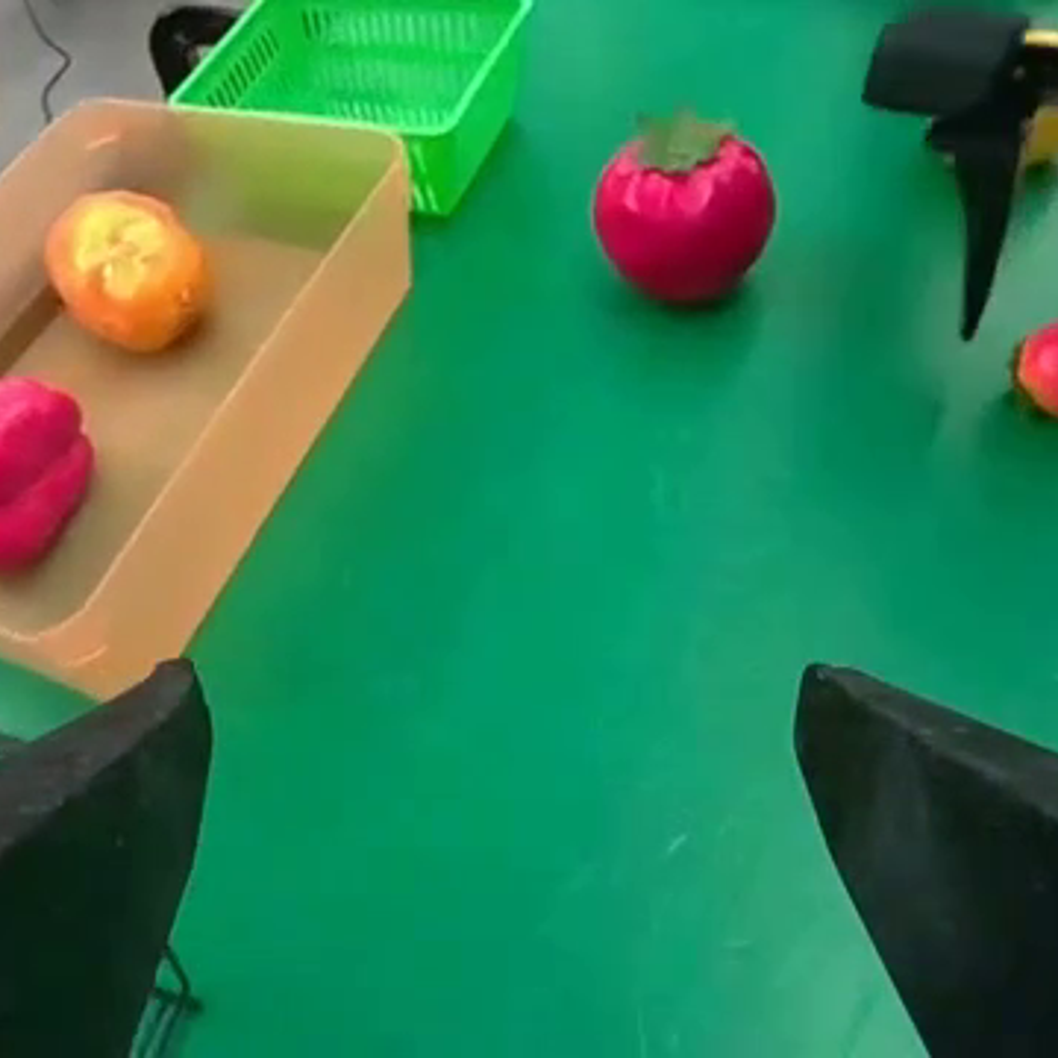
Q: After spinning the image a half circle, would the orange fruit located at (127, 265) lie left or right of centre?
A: right
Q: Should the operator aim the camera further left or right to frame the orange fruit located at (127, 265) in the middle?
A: left
